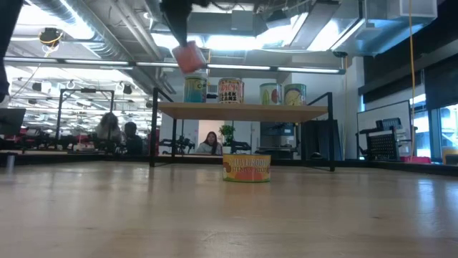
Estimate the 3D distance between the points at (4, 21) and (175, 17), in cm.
29.0
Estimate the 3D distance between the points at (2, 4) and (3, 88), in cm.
13.8
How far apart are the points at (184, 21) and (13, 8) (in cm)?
29.6
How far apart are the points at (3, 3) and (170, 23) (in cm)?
27.2
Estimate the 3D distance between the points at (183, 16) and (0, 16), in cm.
30.6
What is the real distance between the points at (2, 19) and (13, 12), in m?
0.029
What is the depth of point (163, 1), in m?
0.436
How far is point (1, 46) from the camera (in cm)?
39.9
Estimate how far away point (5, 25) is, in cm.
39.7
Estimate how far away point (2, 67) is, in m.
0.409
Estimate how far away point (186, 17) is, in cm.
49.6
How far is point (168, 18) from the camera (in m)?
0.487
